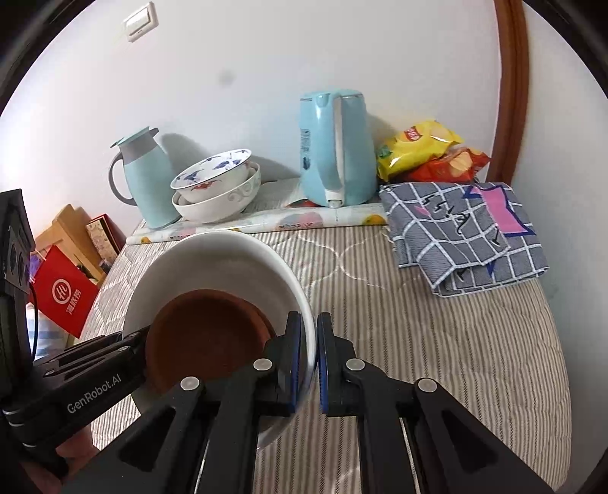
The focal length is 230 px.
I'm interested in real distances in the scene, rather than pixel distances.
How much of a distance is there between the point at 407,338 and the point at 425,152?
0.32 m

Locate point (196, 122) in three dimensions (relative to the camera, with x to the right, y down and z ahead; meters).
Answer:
(-0.263, -0.321, 0.436)

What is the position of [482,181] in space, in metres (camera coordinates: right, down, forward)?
(0.478, -0.214, 0.487)

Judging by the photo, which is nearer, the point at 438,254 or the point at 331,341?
the point at 331,341

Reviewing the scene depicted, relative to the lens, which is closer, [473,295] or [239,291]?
[239,291]

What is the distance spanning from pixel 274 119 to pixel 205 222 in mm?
265

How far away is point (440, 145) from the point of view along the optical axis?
0.34 metres

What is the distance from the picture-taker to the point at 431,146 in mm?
350

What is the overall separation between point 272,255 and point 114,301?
0.47m

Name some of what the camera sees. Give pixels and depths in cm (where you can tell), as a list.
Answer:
- large white bowl [213, 258]: 14.0 cm
- light blue thermos jug [144, 182]: 40.4 cm
- folded checked cloth [464, 228]: 29.4 cm
- brown bowl [205, 334]: 12.1 cm
- red bag [65, 293]
- light blue kettle [334, 148]: 28.5 cm

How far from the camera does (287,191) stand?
19.52 inches

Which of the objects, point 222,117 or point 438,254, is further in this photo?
point 222,117

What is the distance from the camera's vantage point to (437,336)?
244mm

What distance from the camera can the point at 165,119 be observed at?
1.375ft

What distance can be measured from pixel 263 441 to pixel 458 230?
34.6 cm

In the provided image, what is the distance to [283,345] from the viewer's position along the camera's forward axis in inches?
3.54

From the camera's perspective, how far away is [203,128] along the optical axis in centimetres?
44.7

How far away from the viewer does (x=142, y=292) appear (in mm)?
124
